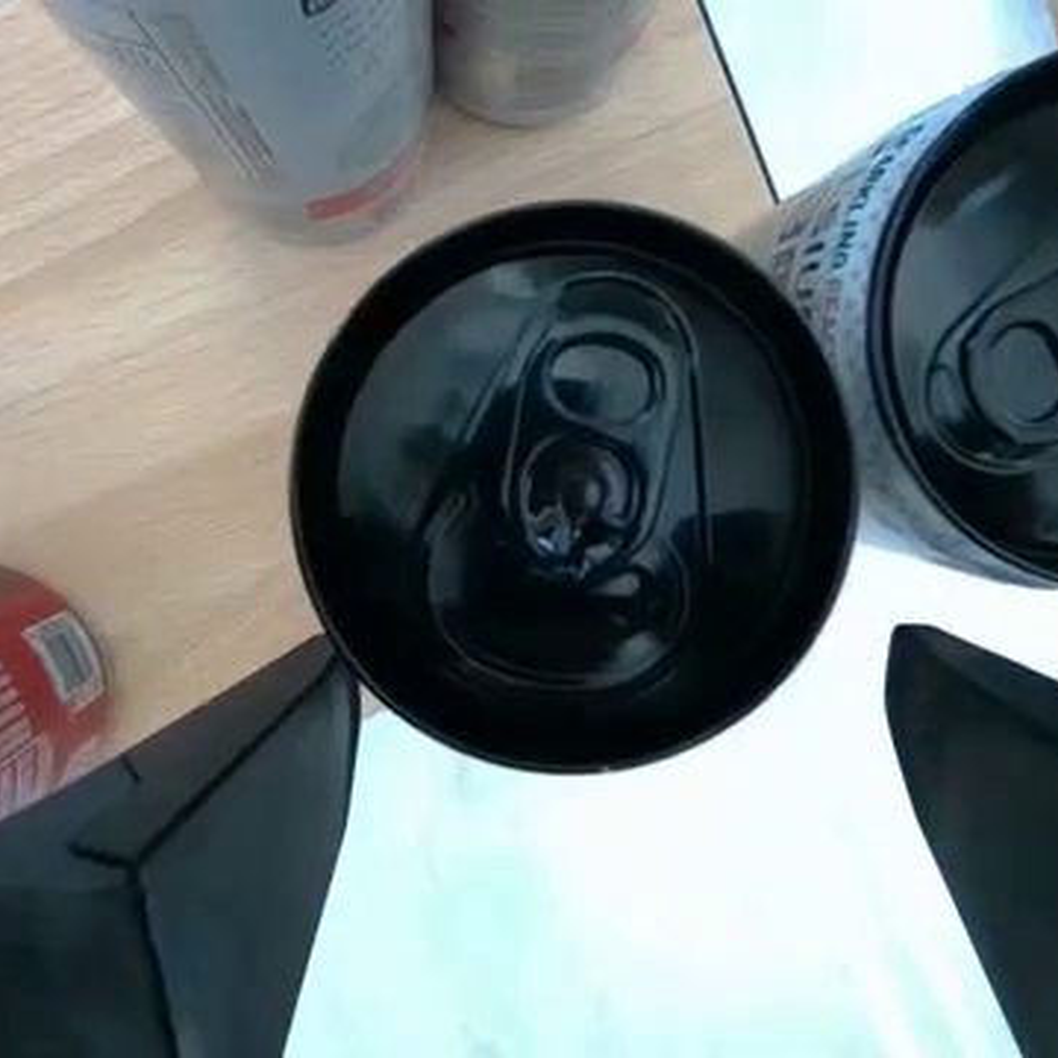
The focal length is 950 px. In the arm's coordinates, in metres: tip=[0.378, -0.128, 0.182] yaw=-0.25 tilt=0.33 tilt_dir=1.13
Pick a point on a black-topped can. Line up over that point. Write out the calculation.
Black-topped can: at (574, 489)
Where the gripper would land: (624, 691)
Offset right in the picture ≈ -0.008 m
Offset up in the picture ≈ 0.023 m
Picture right, in the arm's axes = (cos(yaw), sin(yaw)) = (cos(-0.25), sin(-0.25)) = (0.969, -0.247)
Picture up, in the arm's axes = (-sin(yaw), cos(yaw)) = (0.247, 0.969)
Move = offset right × picture right + offset up × picture up = -0.008 × (0.969, -0.247) + 0.023 × (0.247, 0.969) = (-0.002, 0.024) m
Target = tip + move = (0.378, -0.128) + (-0.002, 0.024) = (0.376, -0.104) m
Length of the move = √((-0.002)² + 0.024²) = 0.024 m
Lined up before the move (within 0.02 m)? 0.024 ≥ 0.02, so no
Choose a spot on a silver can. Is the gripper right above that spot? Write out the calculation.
Silver can: at (280, 86)
Where the gripper would land: (624, 691)
Offset right in the picture ≈ -0.043 m
Offset up in the picture ≈ 0.078 m
Picture right, in the arm's axes = (cos(yaw), sin(yaw)) = (cos(-0.25), sin(-0.25)) = (0.969, -0.247)
Picture up, in the arm's axes = (-sin(yaw), cos(yaw)) = (0.247, 0.969)
Move = offset right × picture right + offset up × picture up = -0.043 × (0.969, -0.247) + 0.078 × (0.247, 0.969) = (-0.022, 0.086) m
Target = tip + move = (0.378, -0.128) + (-0.022, 0.086) = (0.356, -0.042) m
Length of the move = √((-0.022)² + 0.086²) = 0.089 m
Lined up (within 0.02 m)? 0.089 ≥ 0.02, so no
